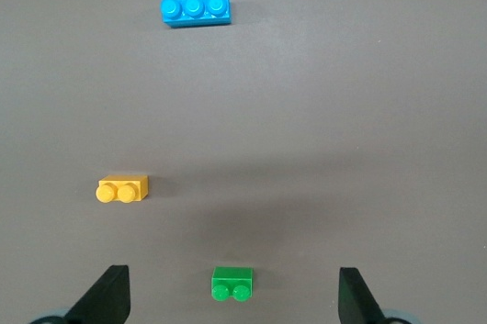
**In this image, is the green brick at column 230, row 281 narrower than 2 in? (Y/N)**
N

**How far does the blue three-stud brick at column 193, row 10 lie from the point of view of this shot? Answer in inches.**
~19.2 in

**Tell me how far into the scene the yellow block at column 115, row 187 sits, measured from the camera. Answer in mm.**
~527 mm

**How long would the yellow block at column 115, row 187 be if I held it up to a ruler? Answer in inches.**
~2.8 in

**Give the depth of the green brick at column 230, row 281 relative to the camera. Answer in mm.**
~553 mm

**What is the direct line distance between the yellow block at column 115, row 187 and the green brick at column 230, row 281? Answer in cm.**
~22.7 cm

